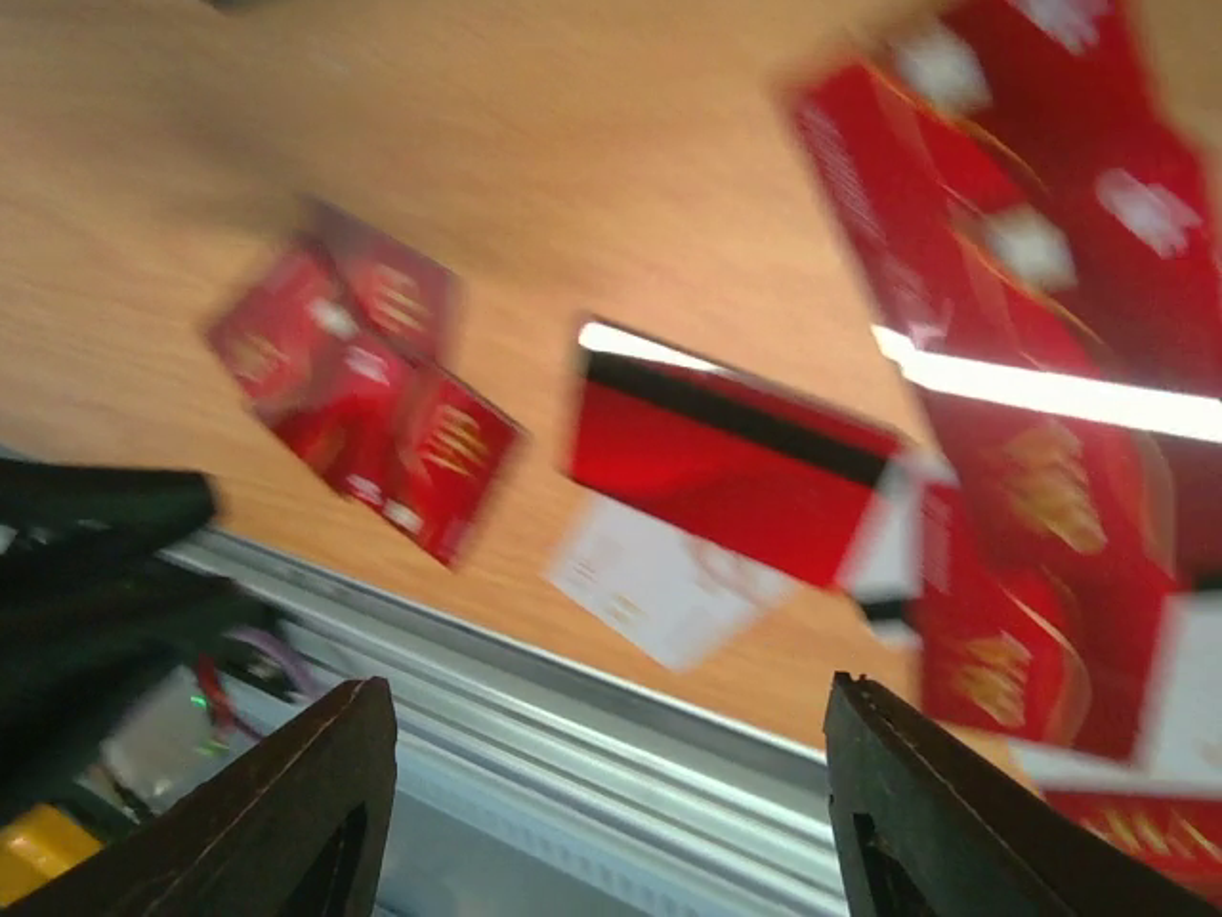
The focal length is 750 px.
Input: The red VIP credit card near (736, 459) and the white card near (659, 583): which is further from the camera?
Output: The white card
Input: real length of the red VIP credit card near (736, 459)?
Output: 8.0 cm
